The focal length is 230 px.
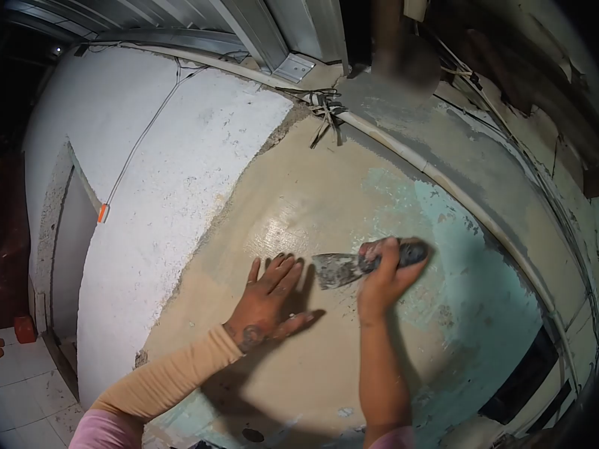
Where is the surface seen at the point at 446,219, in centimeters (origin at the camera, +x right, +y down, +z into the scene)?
(28.4, -0.9, 37.9)

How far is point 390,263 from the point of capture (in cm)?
28.5

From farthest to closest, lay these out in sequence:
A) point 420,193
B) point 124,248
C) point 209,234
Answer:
point 124,248, point 209,234, point 420,193

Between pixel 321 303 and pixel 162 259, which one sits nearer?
pixel 321 303

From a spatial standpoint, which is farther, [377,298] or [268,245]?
[268,245]

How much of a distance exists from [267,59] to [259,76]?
0.044 metres

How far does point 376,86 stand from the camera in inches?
16.06

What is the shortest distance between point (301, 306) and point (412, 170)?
0.332 meters

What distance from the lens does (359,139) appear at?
411 millimetres

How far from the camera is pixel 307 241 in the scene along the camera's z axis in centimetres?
41.6

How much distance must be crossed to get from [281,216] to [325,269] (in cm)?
12.6

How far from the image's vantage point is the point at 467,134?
374 mm

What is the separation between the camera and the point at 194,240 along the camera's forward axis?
45.5 cm

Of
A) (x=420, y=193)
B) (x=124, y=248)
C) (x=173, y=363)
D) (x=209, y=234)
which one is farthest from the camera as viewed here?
(x=124, y=248)

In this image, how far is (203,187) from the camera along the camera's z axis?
463 millimetres

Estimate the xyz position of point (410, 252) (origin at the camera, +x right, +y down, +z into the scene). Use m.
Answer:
(0.151, 0.037, 0.285)

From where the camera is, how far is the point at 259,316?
300mm

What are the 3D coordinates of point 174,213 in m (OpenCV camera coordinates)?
(-0.283, -0.026, 0.471)

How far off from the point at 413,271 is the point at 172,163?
1.798 ft

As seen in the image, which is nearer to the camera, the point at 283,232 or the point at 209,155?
the point at 283,232

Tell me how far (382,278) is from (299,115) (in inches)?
13.52

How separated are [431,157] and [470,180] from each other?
0.103 m

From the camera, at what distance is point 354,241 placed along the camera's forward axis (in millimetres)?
405
